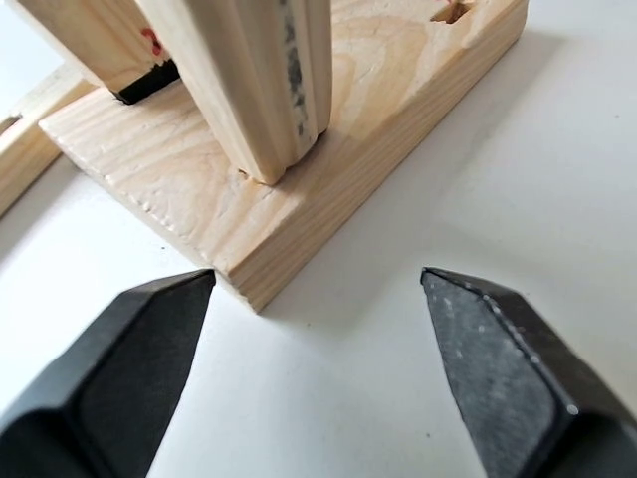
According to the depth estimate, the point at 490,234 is 12 cm from the camera.
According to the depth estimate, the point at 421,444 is 9 cm from the camera.
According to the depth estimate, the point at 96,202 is 16 cm from the camera.
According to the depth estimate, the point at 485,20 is 14 cm from the camera.
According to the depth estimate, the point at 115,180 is 12 cm from the camera.
